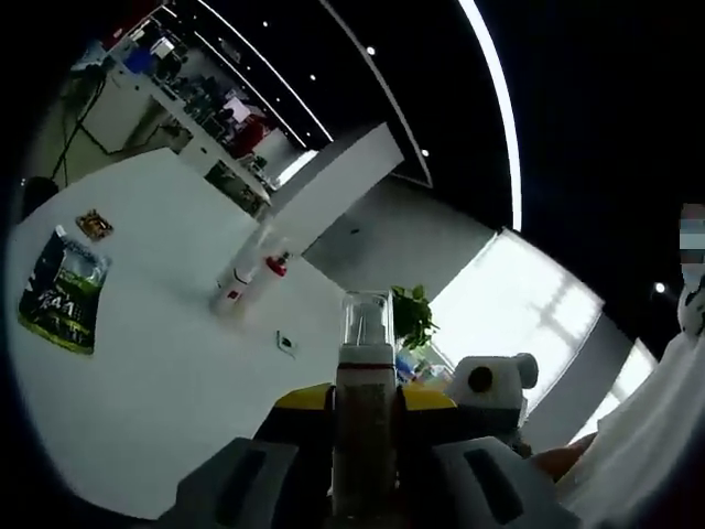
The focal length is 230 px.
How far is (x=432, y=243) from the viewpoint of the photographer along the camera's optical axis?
3009 mm

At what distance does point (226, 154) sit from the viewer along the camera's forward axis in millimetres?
2267

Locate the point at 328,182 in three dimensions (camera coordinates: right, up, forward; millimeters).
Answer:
(-434, 1216, 2716)

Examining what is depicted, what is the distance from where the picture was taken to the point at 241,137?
3.176 m

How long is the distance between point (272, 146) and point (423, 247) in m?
4.725

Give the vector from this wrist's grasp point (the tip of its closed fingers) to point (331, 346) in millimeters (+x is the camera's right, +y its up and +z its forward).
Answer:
(-93, -146, 535)

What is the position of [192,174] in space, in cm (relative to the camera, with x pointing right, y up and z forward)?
(-71.3, 43.7, 70.0)

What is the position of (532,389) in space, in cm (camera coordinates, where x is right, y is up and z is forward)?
(173.4, -112.7, 171.9)

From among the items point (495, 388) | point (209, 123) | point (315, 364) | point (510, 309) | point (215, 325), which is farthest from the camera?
point (209, 123)

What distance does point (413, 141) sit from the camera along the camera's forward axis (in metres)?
2.705

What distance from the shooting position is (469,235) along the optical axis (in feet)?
9.247

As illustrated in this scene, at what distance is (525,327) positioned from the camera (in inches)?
80.52

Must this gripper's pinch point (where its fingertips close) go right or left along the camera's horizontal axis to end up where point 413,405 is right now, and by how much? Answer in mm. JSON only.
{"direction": "right", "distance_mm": 23}

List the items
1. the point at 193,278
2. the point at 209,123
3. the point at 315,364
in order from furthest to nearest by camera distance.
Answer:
the point at 209,123 > the point at 315,364 > the point at 193,278

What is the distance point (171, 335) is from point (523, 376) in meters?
0.391

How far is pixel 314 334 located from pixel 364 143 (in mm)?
2754

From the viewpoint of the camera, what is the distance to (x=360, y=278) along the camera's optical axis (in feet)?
10.586

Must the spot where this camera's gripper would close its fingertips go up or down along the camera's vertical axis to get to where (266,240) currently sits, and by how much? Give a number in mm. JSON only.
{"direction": "up", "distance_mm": 114}

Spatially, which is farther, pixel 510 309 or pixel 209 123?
pixel 209 123

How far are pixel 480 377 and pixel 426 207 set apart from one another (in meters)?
3.460

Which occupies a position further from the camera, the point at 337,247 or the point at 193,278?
the point at 337,247

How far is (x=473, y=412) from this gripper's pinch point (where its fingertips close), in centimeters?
11.7

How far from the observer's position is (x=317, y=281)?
121.3 centimetres

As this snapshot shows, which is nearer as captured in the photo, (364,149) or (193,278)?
(193,278)

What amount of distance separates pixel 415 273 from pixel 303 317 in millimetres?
2414

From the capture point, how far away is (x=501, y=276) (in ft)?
7.942

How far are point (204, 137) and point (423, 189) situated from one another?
3265 mm
